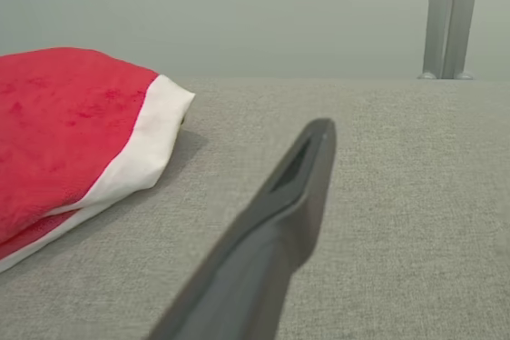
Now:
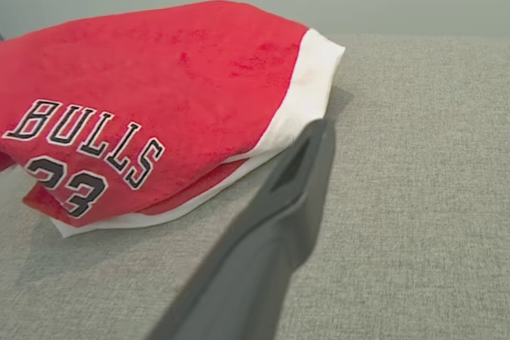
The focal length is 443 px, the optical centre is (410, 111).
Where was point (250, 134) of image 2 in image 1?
[80, 184]
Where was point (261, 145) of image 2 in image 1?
[91, 196]
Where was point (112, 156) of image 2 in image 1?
out of view
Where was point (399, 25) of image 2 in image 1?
[289, 66]
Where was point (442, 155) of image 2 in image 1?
hidden
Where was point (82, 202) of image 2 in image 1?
out of view
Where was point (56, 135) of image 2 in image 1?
out of view
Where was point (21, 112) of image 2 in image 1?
out of view
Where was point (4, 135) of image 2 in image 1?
out of view
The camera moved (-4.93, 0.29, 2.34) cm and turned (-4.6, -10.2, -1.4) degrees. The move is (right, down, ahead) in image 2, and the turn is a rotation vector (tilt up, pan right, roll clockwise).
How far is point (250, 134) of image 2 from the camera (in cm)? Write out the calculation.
Same point in image 1: (80, 184)
Lens distortion: too large to triangulate
Depth ≈ 25.0 cm
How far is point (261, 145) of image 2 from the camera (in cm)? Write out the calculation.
Same point in image 1: (91, 196)
Lens distortion: too large to triangulate
Depth ≈ 25.3 cm
